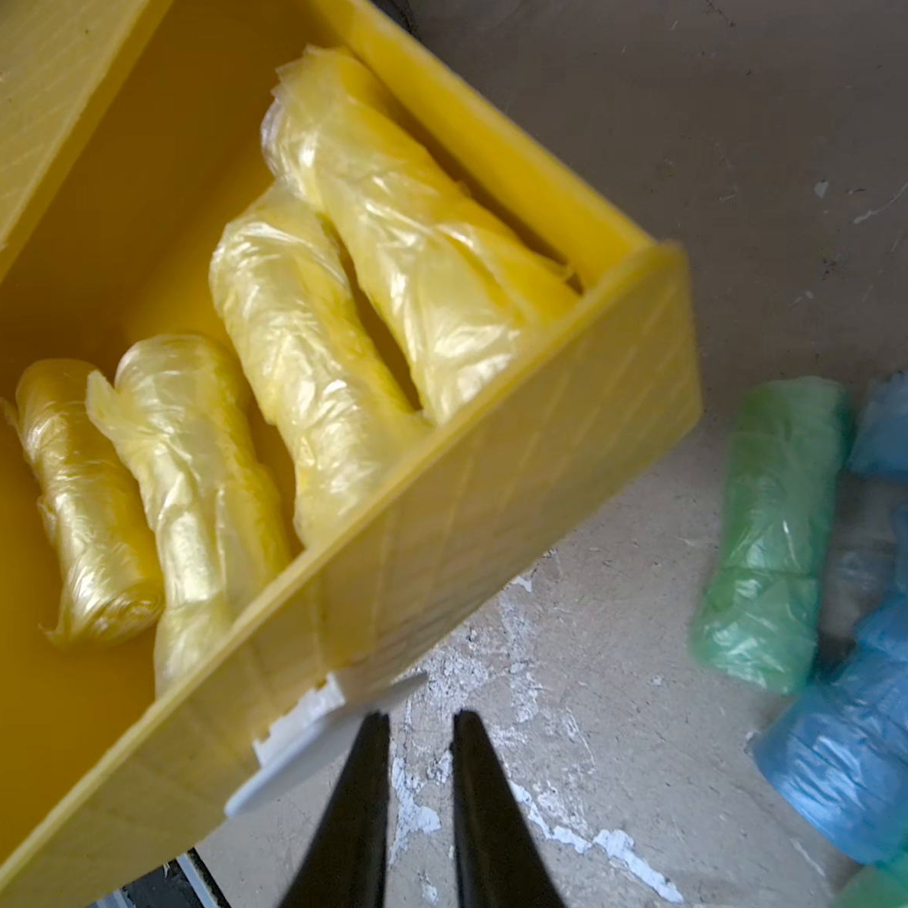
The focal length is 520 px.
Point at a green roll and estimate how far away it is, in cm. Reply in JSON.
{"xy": [752, 632], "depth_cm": 18.1}
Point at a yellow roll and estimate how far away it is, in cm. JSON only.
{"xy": [171, 415], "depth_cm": 13.5}
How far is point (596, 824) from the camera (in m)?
0.227
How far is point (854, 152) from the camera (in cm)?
22.9
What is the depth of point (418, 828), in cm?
27.0
